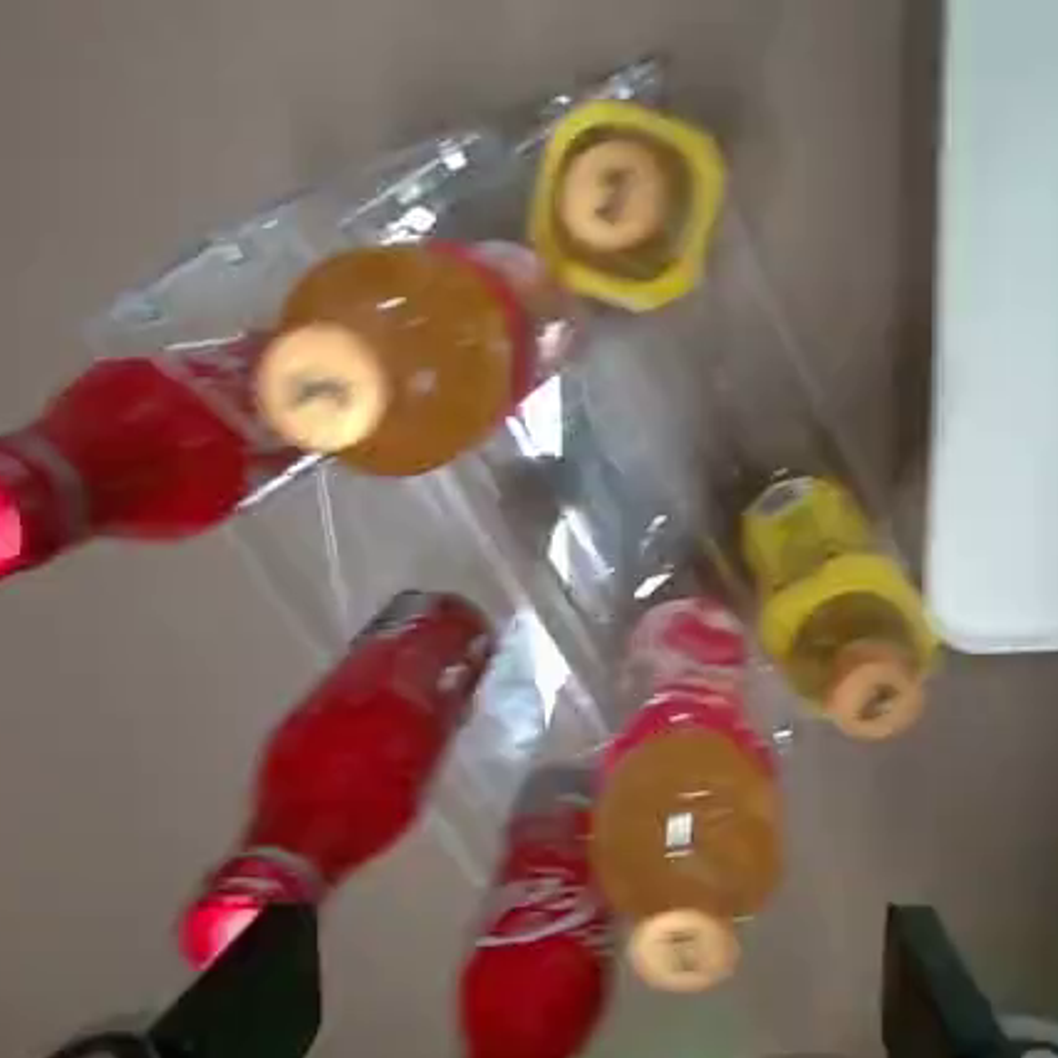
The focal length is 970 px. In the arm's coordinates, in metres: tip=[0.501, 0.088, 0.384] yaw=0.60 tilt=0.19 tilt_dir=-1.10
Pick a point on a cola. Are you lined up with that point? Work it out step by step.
Cola: pixel (511, 1004)
Spot straight below the gripper: (671, 477)
Gap right in the image ≈ -0.043 m
Gap up in the image ≈ -0.115 m
Image right, in the arm's axes = (cos(yaw), sin(yaw)) = (cos(0.60), sin(0.60)) = (0.825, 0.565)
Image up, in the arm's axes = (-sin(yaw), cos(yaw)) = (-0.565, 0.825)
Move = gap right × image right + gap up × image up = -0.043 × (0.825, 0.565) + (-0.115) × (-0.565, 0.825) = (0.029, -0.119) m
New position = tip + move = (0.501, 0.088) + (0.029, -0.119) = (0.530, -0.031) m
Length of the move = √(0.029² + (-0.119)²) = 0.122 m
Lined up (within 0.02 m)? 0.122 ≥ 0.02, so no
